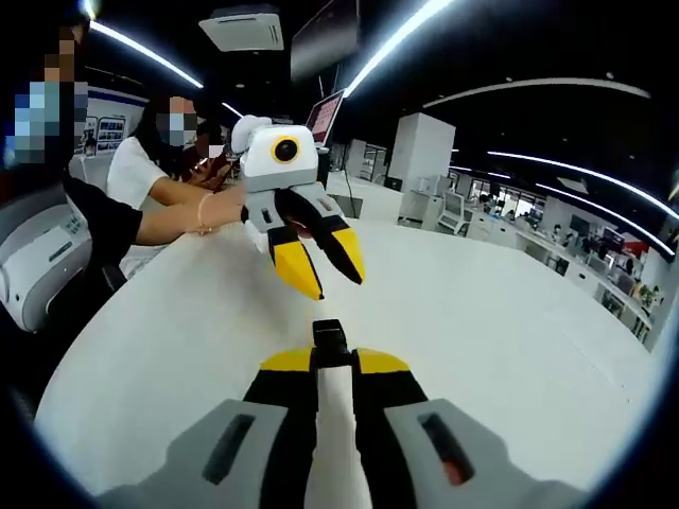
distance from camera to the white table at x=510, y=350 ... 17.6 centimeters.
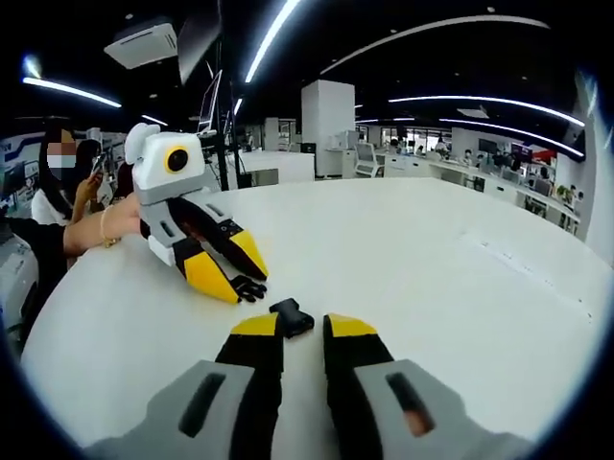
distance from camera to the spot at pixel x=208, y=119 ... 60.0 centimeters.
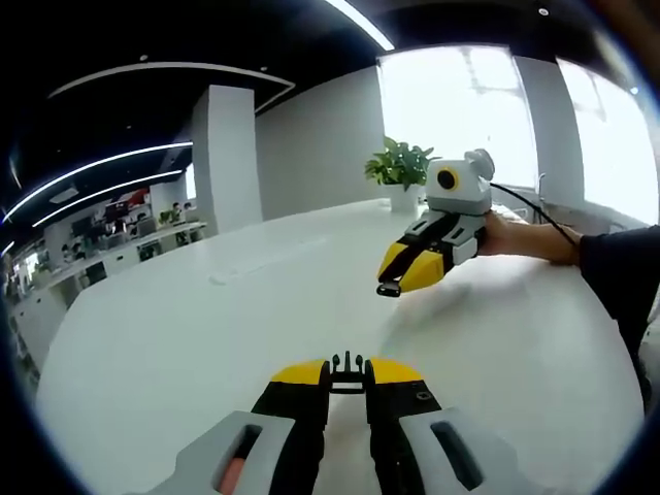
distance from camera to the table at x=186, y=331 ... 20.5 centimeters.
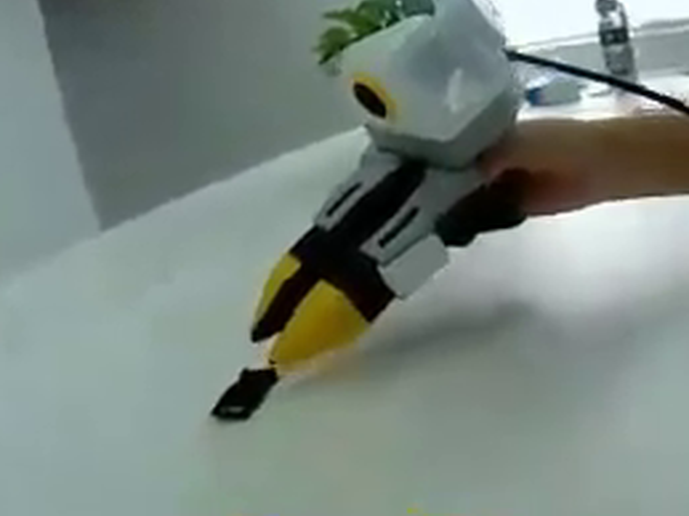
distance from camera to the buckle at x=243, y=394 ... 28.0 centimeters.
